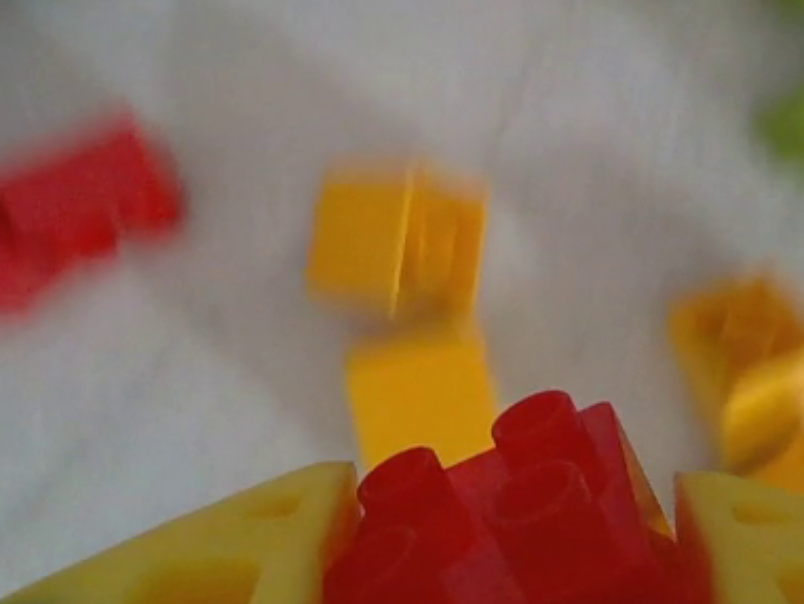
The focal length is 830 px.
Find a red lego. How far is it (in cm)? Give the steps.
Pixel: (505, 579)
Opposite edges: (345, 550), (674, 550)
Size in the image = 674 - 345 = 329 px
Actual size: about 2.9 cm
Depth = focal length * actual size / size in the image = 830 * 2.9 / 329 = 7.3 cm
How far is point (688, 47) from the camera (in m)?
0.238
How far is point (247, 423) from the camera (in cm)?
20.8
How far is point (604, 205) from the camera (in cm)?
22.9
